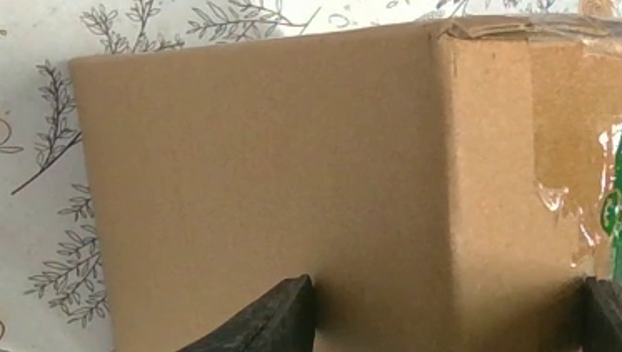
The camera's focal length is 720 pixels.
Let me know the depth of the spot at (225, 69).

It's roughly 0.169 m from the lens.

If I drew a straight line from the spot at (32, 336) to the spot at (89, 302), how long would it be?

Close to 0.020 m.

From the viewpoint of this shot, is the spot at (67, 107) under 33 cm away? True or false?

True

